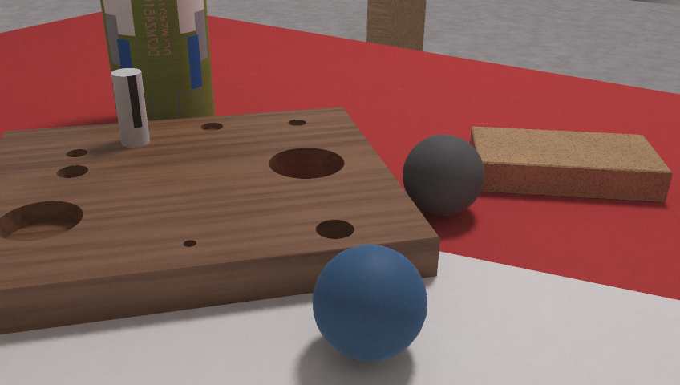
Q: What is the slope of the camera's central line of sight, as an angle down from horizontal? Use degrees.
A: 27
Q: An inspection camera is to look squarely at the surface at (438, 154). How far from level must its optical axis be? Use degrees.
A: 53
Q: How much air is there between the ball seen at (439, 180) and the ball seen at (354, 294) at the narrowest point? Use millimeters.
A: 81
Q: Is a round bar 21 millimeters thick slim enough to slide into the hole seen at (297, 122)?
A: no
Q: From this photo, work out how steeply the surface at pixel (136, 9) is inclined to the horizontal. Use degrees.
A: 90
